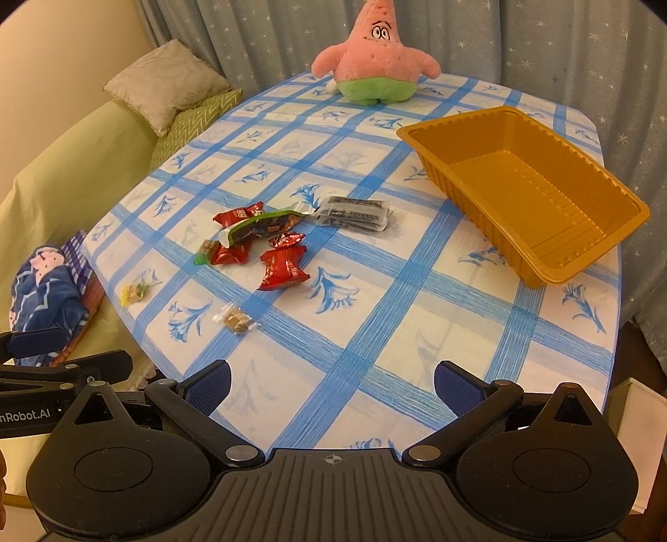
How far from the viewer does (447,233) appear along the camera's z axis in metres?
0.322

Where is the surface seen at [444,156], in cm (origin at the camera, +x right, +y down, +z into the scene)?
(15.2, -17.8, 38.0)

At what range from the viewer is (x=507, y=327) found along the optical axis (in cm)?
24.6

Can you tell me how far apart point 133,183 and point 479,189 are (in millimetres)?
1349

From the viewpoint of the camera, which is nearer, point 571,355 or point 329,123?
point 571,355

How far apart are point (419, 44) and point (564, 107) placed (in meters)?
0.454

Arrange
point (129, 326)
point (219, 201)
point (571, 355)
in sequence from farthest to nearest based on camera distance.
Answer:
1. point (219, 201)
2. point (129, 326)
3. point (571, 355)

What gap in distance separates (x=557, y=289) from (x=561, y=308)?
2.3 cm

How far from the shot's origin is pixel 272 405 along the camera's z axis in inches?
9.67

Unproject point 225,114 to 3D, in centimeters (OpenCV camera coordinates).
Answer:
(-26.0, -42.6, 65.1)

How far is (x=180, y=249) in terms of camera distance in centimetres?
38.4

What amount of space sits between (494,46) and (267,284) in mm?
759

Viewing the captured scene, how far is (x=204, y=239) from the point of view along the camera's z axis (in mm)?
386

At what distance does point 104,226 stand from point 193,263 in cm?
30.2

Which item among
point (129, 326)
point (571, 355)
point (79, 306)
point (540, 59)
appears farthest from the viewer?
point (79, 306)

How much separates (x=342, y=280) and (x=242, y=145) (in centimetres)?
38.5

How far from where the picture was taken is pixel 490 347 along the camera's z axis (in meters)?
0.240

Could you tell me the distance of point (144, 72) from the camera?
2.981ft

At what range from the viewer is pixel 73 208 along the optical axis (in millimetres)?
921

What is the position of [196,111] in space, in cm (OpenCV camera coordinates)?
(-50.6, -66.5, 95.8)

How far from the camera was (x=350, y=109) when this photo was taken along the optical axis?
53.9cm

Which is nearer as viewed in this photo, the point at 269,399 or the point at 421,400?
the point at 421,400

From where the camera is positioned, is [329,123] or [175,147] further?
[175,147]
